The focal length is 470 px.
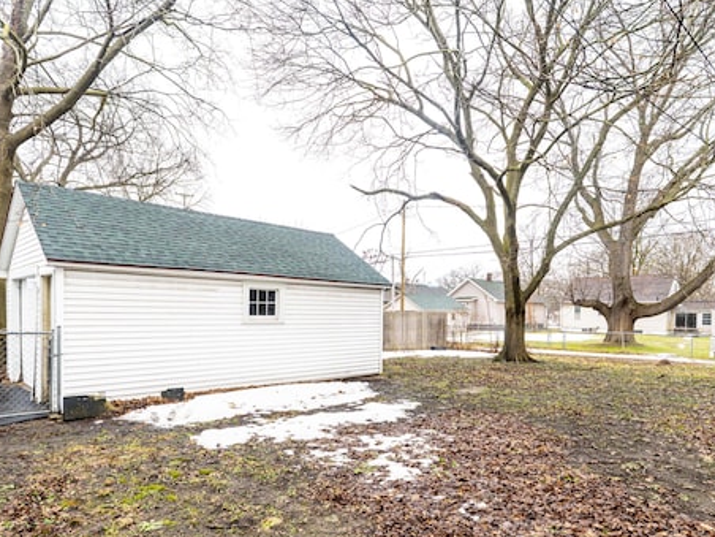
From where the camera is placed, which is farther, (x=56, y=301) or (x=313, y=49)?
(x=313, y=49)

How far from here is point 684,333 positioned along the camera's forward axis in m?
36.0

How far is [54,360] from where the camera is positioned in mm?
7868

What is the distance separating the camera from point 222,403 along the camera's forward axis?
864 cm

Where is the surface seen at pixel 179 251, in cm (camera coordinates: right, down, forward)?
(-351, -33, 962)

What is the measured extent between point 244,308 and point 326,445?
193 inches

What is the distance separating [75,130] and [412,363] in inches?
523

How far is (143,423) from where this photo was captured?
727cm

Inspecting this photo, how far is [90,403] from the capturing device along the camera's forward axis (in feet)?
25.4

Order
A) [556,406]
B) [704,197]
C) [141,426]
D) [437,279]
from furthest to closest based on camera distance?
[437,279] → [704,197] → [556,406] → [141,426]

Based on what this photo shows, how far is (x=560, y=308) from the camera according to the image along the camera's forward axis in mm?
42041

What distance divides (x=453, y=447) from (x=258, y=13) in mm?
7649

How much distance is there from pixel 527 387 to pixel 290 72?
28.8ft

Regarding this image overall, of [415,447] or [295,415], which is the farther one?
[295,415]

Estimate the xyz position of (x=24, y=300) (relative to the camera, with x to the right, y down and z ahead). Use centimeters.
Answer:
(-695, 68, 1028)

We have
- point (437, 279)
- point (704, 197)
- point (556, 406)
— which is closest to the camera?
point (556, 406)

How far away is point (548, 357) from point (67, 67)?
17637mm

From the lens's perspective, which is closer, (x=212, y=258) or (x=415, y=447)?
(x=415, y=447)

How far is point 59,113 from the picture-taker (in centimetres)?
1007

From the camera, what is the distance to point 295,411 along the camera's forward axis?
818 cm

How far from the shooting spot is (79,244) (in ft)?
27.3

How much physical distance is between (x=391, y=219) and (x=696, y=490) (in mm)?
9736

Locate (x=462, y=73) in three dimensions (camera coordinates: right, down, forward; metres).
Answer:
(1.81, -3.31, 8.15)
